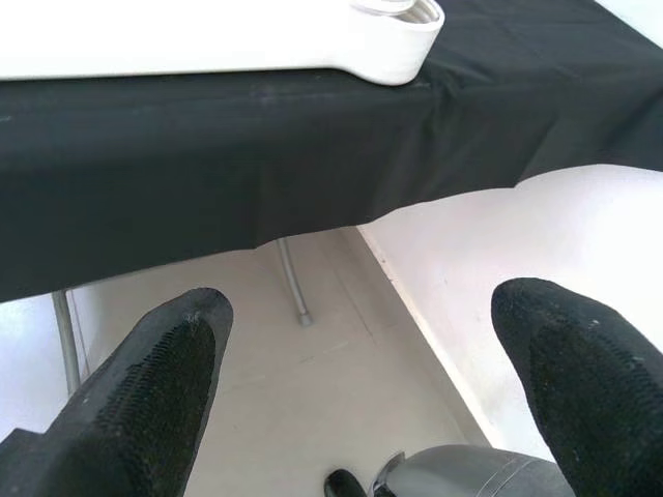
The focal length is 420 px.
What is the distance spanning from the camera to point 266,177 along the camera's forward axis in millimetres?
243

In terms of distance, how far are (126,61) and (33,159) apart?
0.195ft

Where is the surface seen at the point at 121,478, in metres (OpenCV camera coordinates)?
(-0.029, 0.032, 0.058)

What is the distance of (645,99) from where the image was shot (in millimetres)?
412

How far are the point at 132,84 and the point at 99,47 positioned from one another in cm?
2.2

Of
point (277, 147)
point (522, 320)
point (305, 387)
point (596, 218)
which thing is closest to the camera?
point (522, 320)

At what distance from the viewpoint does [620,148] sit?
446 mm

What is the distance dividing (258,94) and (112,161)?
0.262ft

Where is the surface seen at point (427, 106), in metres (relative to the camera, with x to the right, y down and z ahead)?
(0.060, -0.091, 0.274)

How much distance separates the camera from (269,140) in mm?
227

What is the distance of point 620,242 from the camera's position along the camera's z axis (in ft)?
1.782

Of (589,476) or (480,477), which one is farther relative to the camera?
(480,477)

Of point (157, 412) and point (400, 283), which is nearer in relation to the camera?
point (157, 412)

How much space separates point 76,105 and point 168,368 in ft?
0.529

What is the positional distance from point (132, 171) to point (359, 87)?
137mm

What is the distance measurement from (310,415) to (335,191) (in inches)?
26.76

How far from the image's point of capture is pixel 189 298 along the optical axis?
3.54 inches

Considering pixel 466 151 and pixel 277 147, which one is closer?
pixel 277 147

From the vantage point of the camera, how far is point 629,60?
0.382 m

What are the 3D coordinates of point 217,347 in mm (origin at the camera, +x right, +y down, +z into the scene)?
(-25, 22, 91)

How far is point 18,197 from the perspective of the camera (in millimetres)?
177

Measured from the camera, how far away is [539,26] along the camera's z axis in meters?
0.375

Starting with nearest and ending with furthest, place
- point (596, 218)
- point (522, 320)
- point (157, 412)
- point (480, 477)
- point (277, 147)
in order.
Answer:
1. point (157, 412)
2. point (522, 320)
3. point (277, 147)
4. point (480, 477)
5. point (596, 218)
